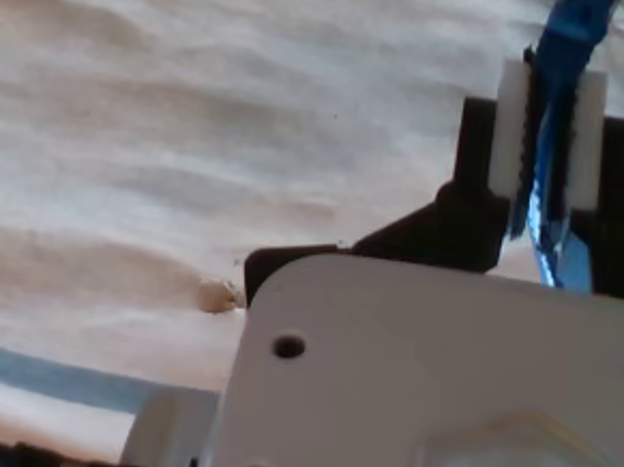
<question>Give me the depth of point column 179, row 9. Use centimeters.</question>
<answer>roughly 31.6 cm</answer>
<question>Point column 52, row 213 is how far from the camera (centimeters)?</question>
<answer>roughly 39.3 cm</answer>
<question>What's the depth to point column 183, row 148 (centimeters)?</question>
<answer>roughly 36.3 cm</answer>
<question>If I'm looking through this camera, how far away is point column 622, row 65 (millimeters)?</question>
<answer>roughly 318 mm</answer>
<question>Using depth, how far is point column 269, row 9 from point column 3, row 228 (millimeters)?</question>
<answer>roughly 134 mm</answer>
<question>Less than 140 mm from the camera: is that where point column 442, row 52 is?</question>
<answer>no</answer>
